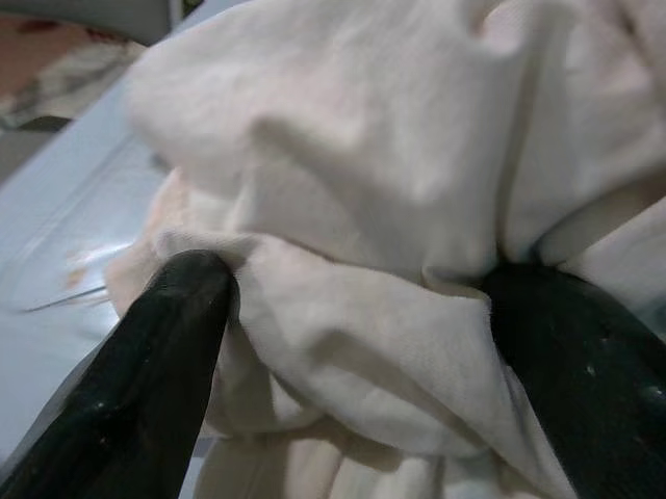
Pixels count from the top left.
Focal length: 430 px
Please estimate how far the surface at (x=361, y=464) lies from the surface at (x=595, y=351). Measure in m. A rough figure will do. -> About 0.05 m, straight-line.
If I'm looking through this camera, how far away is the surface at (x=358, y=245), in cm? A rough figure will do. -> Roughly 9 cm.
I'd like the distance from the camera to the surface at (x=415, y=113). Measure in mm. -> The depth is 74 mm.
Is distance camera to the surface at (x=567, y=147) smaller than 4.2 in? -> yes
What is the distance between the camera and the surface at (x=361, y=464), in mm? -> It's roughly 87 mm from the lens.
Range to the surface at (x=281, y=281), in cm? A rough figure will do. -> It's about 9 cm away.
